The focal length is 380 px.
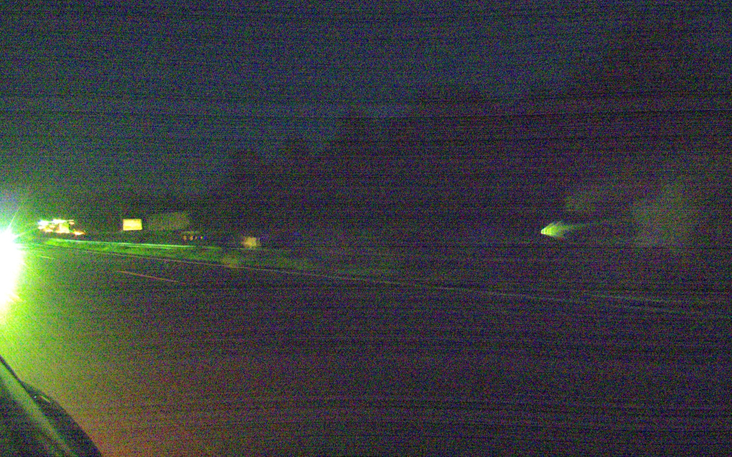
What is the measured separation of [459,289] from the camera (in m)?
9.57

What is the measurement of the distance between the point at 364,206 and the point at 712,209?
1198 inches

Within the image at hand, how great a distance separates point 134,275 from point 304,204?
38.7m

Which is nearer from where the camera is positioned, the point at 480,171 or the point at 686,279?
the point at 686,279

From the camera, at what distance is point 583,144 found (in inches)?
1162

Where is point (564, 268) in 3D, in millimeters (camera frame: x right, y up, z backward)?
(5458, -1069, -10172)

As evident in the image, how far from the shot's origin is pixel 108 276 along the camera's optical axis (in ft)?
44.8

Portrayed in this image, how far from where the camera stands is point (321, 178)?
49906 mm

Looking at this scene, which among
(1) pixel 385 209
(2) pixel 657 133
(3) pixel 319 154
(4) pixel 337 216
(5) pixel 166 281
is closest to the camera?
(5) pixel 166 281

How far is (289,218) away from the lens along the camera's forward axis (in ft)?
183

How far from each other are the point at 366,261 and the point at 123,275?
29.7 feet

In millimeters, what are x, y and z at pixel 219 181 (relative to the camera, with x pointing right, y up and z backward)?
(-25418, 7963, -68368)

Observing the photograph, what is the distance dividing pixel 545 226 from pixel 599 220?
12.6ft

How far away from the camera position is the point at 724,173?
2465cm

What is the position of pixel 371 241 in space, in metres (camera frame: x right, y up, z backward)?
(0.42, -0.53, -14.39)

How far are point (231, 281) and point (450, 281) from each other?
670 centimetres

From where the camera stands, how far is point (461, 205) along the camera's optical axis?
36.6 m

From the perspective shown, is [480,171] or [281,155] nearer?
[480,171]

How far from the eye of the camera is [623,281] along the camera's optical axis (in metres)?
8.79

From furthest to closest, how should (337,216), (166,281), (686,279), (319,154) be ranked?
(319,154) > (337,216) > (166,281) > (686,279)

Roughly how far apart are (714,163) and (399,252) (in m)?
24.6

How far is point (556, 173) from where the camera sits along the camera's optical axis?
3065 cm

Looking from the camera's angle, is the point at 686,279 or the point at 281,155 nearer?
the point at 686,279
